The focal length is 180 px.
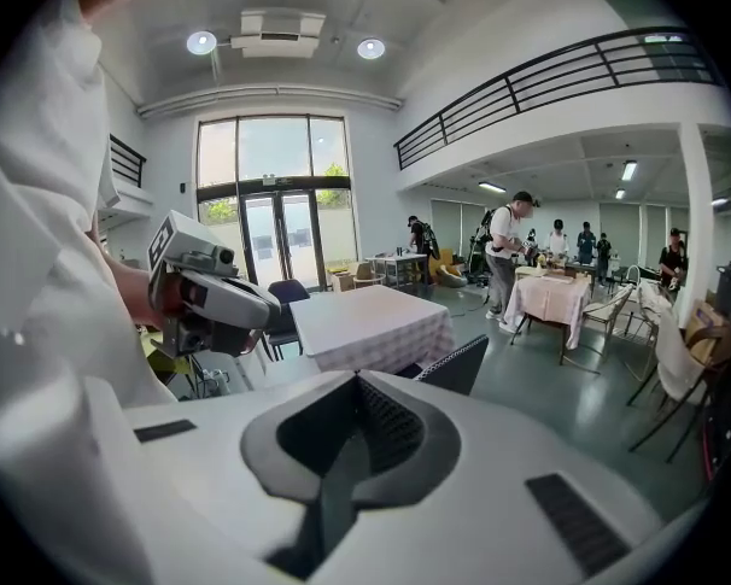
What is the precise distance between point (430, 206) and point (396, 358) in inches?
211.02

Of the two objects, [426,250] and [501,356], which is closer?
[501,356]

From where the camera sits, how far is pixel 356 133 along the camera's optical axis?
3.61m

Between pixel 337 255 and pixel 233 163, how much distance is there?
3255mm

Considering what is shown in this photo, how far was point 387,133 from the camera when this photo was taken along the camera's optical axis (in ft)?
12.79

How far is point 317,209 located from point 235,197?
1886 millimetres

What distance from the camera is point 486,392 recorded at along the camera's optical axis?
112.5 cm

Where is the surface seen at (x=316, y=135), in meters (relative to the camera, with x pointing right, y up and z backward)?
(-1.162, 3.748, -3.417)

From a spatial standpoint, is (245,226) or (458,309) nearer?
(458,309)

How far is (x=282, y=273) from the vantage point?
13.119ft

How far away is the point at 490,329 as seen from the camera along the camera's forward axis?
2.00m

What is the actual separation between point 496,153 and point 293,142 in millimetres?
4128

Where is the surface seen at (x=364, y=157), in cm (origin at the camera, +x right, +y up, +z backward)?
(-0.3, 336.2, -387.3)

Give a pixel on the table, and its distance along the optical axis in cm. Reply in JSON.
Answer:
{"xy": [369, 322], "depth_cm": 77.7}

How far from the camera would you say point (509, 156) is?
6.968 ft

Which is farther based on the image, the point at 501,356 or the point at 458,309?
the point at 458,309

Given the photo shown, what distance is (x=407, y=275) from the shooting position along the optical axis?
3.65 metres

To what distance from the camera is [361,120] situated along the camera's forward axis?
3548 mm
